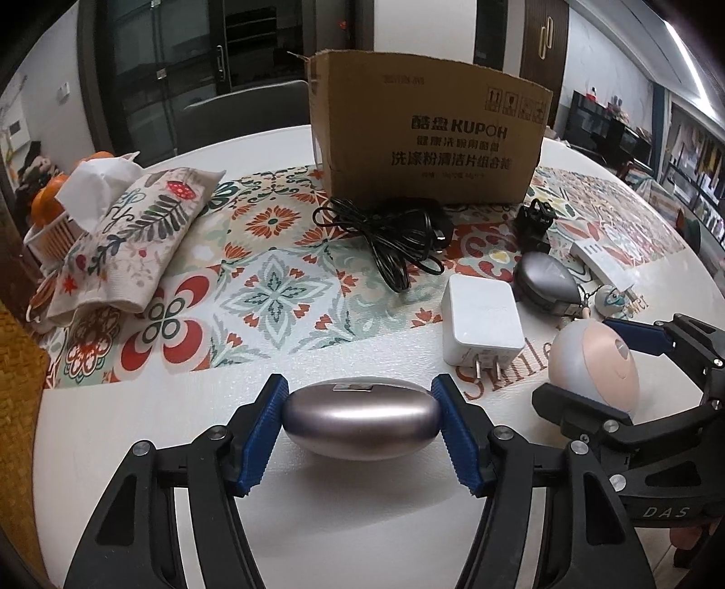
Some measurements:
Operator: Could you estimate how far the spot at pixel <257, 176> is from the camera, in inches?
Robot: Approximately 12.9 in.
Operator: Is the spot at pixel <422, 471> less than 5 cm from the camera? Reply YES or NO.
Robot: NO.
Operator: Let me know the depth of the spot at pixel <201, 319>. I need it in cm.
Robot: Approximately 17.3 cm.
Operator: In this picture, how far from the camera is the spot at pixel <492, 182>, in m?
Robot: Approximately 0.248 m.
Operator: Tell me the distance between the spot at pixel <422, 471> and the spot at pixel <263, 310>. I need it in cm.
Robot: Approximately 13.7 cm.
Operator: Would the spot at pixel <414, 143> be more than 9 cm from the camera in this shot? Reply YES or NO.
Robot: YES.
